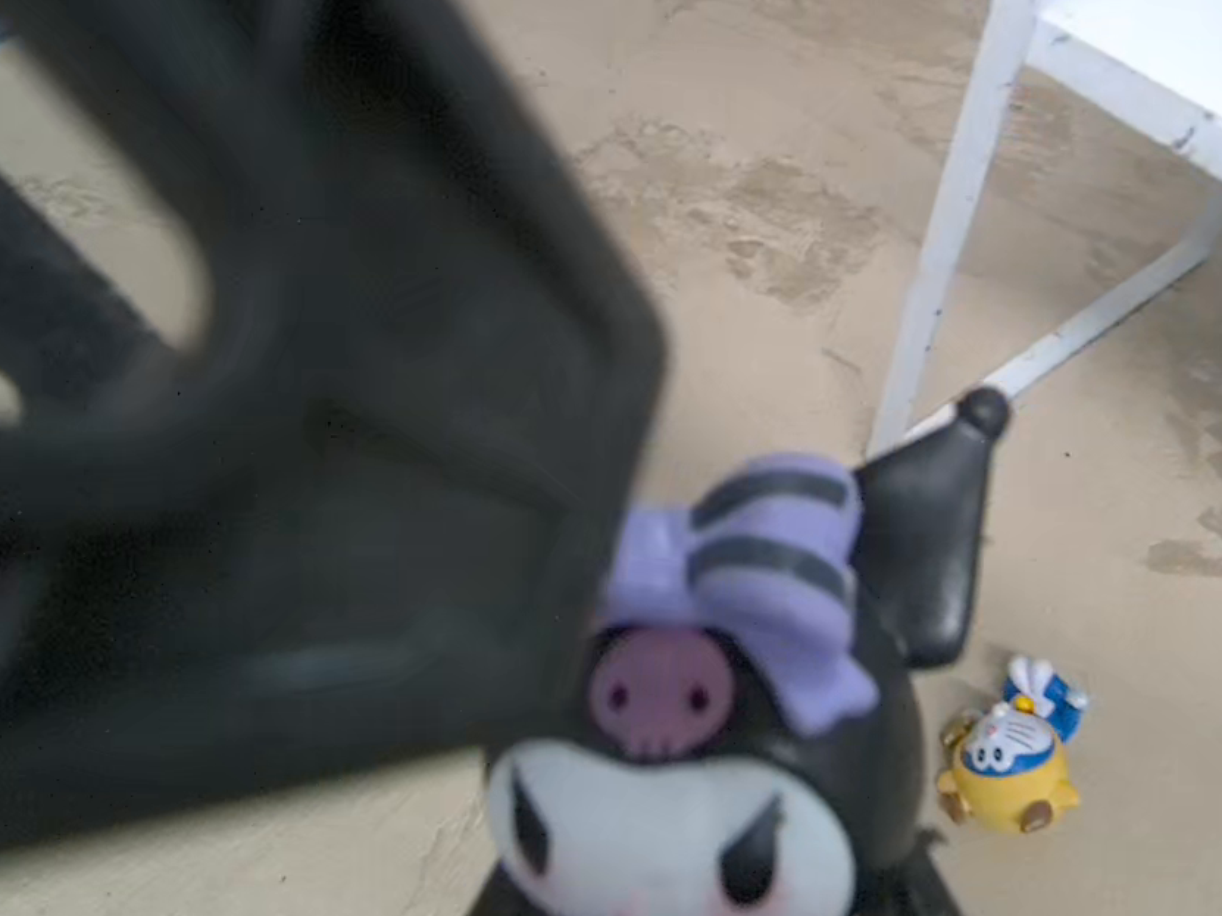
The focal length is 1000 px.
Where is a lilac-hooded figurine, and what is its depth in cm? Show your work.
Pixel: (700, 819)
Opposite edges: (499, 847), (909, 847)
Apparent size = 909 - 499 = 410 px
Actual size ≈ 3.2 cm
Distance from the camera = focal length × actual size / apparent size = 1000 × 3.2 / 410 = 7.8 cm
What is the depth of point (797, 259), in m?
0.420
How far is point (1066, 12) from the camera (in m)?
0.227
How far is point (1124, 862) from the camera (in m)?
0.262
